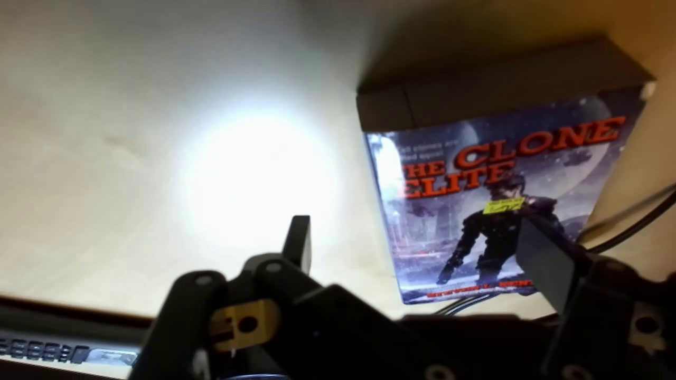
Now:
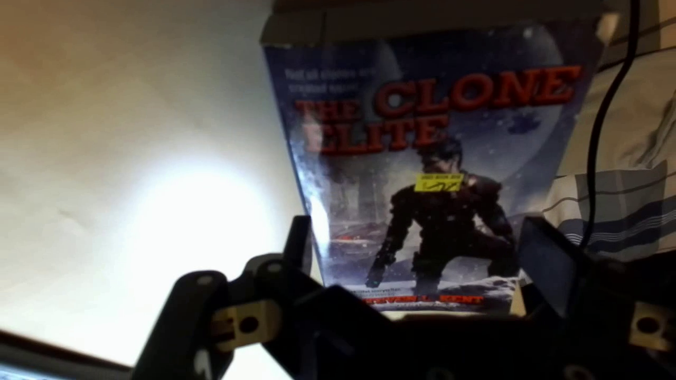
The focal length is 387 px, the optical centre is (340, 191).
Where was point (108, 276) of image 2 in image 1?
[179, 219]
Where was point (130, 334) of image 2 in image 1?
hidden
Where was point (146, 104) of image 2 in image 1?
out of view
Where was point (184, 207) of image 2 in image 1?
[250, 95]
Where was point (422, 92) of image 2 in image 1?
moved
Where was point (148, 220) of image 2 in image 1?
[209, 126]
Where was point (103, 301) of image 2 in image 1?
[181, 252]
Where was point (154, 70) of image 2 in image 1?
out of view
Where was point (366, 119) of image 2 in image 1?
moved
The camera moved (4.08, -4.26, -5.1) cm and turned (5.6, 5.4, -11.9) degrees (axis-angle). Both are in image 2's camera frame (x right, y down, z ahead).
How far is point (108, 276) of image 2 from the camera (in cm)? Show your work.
Match in image 1: (179, 219)
Lens distortion: small
Corrected for the turn = (179, 219) rotated by (-5.6, -5.4, 11.9) degrees = (127, 220)
Shift in y = 220 - 276 = -56 px
Pixels from centre = 220 - 191 = 29 px
Depth = (focal length · move down - pixels from centre · move ahead) / shift = (387 · (-4.26) - 29 · (-5.1)) / (-56) = (-1648.62 - (-147.9)) / (-56) = -1500.72 / (-56) = 26.8 cm
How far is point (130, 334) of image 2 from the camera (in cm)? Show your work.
Match in image 1: hidden, so can't triangulate
Estimated depth ≈ 32.8 cm
